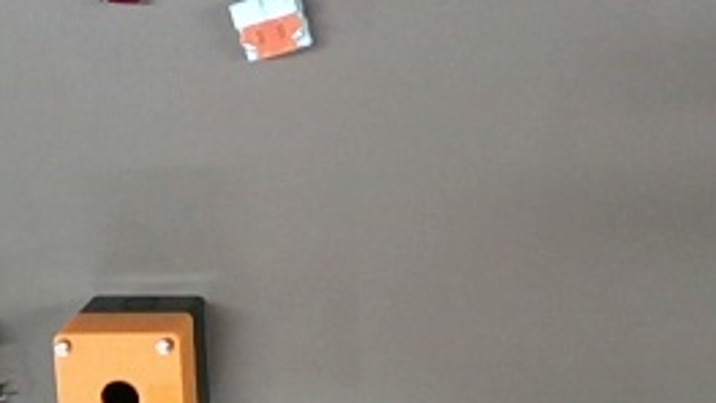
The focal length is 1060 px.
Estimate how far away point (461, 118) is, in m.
0.63
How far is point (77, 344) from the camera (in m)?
0.59
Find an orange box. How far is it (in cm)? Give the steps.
Position in the image: (134, 358)
Edge pixels: (58, 379), (205, 379)
Size in pixels = 205 - 58 = 147 px
True size ≈ 8.2 cm
Distance from the camera = focal length * true size / size in pixels = 1060 * 8.2 / 147 = 59.1 cm
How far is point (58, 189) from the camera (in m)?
0.64
